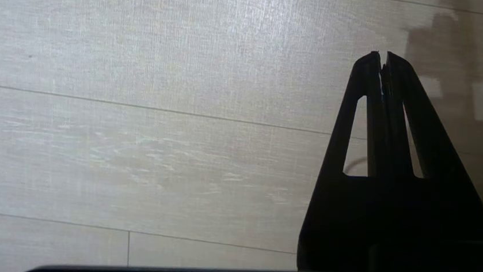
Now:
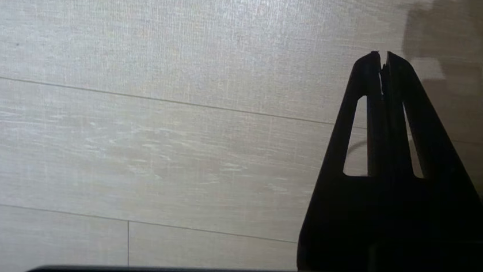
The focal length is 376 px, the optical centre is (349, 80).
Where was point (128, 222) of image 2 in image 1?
[129, 232]
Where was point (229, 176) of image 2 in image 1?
[230, 185]
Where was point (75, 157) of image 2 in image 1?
[79, 166]
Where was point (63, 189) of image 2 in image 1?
[66, 199]
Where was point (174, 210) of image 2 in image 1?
[175, 220]
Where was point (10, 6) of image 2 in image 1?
[25, 19]
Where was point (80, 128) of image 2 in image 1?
[86, 138]
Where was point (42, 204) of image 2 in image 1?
[44, 214]
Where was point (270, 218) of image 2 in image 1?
[270, 228]
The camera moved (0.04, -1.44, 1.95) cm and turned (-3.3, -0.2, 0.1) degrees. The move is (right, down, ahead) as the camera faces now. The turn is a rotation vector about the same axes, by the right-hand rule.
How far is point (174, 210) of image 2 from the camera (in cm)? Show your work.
In image 1: (175, 220)
Lens distortion: small
With the camera's turn undone = (175, 220) rotated by (3.3, 0.2, -0.1) degrees = (180, 196)
Parallax in y = 196 - 210 = -14 px
Pixels from centre = 196 - 80 = 116 px
Depth = (focal length × move down - pixels from centre × move ahead) / parallax = (376 × (-1.44) - 116 × 1.95) / (-14) = (-541.44 - 226.2) / (-14) = -767.64 / (-14) = 54.8 cm
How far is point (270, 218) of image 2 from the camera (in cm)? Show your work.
In image 1: (270, 228)
Lens distortion: small
With the camera's turn undone = (270, 228) rotated by (3.3, 0.2, -0.1) degrees = (273, 204)
Parallax in y = 204 - 218 = -14 px
Pixels from centre = 204 - 80 = 124 px
Depth = (focal length × move down - pixels from centre × move ahead) / parallax = (376 × (-1.44) - 124 × 1.95) / (-14) = (-541.44 - 241.8) / (-14) = -783.24 / (-14) = 55.9 cm
